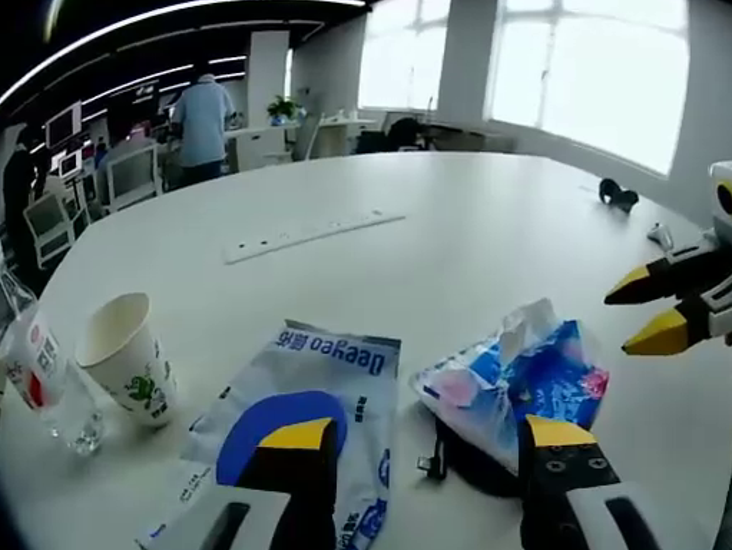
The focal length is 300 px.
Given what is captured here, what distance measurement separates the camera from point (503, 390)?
0.127 metres

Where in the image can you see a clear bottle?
(39, 383)

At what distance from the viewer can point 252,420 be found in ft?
0.575

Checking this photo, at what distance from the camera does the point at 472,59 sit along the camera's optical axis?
7.545 ft

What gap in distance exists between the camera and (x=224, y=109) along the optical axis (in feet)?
6.775

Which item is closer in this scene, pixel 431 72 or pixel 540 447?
pixel 540 447

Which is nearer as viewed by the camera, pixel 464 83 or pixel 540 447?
pixel 540 447

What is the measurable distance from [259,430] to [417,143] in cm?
278.4

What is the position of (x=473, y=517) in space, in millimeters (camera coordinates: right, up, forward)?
(55, -138, 124)

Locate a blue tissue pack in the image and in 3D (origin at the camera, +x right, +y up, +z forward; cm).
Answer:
(520, 375), at (8.9, -5.9, 15.3)

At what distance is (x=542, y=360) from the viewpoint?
179mm

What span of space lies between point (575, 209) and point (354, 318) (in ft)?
2.192

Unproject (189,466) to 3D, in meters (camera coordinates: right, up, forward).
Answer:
(-0.120, -0.117, 0.142)

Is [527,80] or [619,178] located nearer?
[619,178]

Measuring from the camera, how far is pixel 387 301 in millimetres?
304

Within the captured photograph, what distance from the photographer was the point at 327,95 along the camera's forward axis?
478.9 cm

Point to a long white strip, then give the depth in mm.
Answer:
(311, 232), 449 mm

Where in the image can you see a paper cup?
[122,368]

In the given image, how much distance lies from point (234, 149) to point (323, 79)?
3.161 metres

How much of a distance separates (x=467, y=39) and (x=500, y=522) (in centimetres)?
340.0

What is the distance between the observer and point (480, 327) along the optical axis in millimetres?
268
